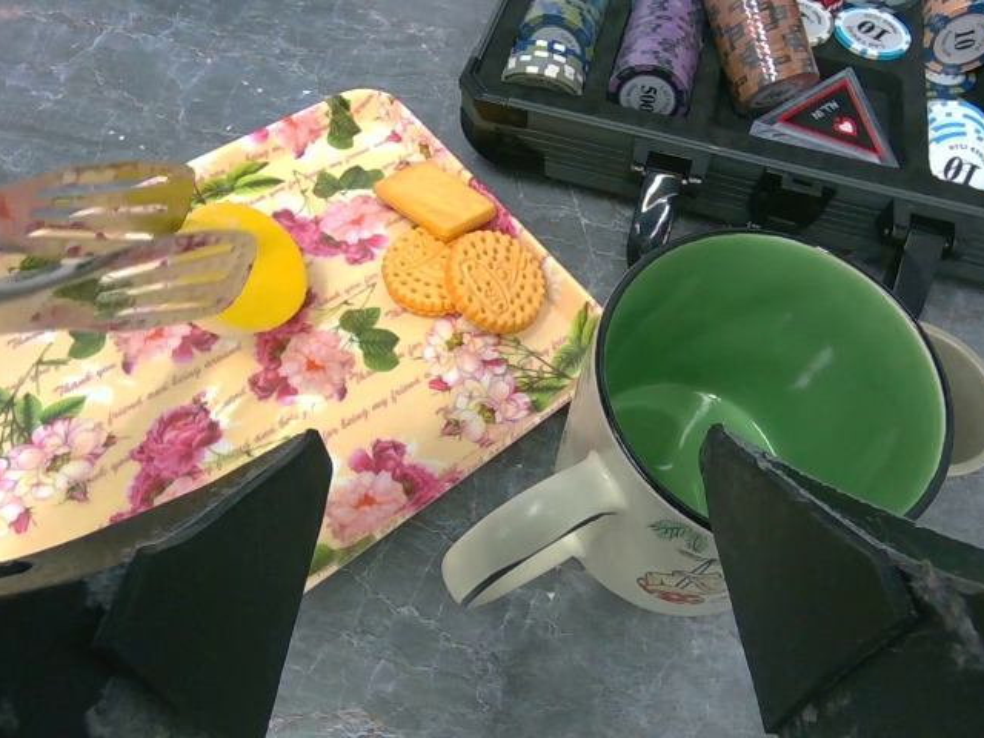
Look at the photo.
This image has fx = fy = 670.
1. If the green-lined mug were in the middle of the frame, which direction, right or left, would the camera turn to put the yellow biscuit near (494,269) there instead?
left
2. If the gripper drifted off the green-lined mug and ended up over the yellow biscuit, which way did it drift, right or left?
left
